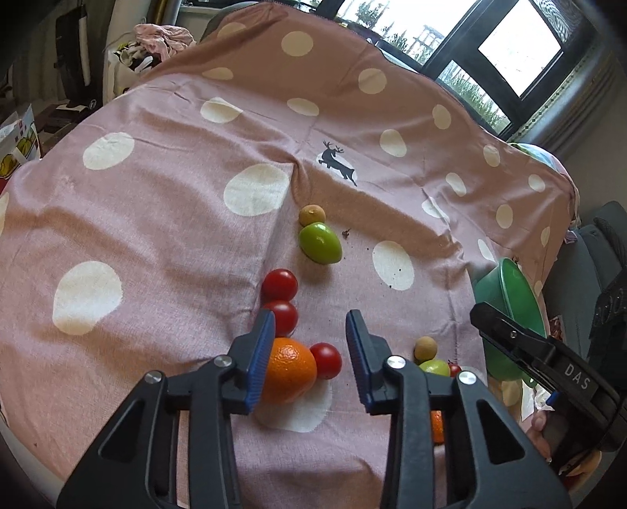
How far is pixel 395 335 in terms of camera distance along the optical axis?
229 mm

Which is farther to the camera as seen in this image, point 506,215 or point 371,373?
point 506,215

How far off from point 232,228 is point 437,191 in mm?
422

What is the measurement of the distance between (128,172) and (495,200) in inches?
30.57

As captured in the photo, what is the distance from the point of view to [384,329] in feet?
0.747

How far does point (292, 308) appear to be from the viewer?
0.572ft

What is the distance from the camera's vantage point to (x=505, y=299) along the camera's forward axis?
0.745 feet

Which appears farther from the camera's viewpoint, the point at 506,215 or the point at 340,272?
the point at 506,215

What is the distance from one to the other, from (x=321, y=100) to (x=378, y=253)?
0.369 meters

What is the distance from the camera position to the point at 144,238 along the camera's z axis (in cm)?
16.6

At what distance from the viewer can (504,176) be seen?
50.8 centimetres

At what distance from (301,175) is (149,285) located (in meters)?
0.189

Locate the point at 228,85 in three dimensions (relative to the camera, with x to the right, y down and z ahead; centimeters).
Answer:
(-16.4, -32.5, 35.1)

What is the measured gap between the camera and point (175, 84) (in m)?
0.286

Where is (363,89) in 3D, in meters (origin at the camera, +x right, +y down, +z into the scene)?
(0.109, -0.372, 0.435)

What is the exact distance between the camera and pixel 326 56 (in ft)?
1.288

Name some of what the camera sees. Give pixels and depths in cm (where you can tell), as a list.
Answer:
- pink dotted cloth (156, 203): 18.6 cm
- green fruit (319, 242): 21.8 cm
- small brown fruit (311, 215): 24.2 cm
- bowl (524, 303)

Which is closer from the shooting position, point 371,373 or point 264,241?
point 371,373
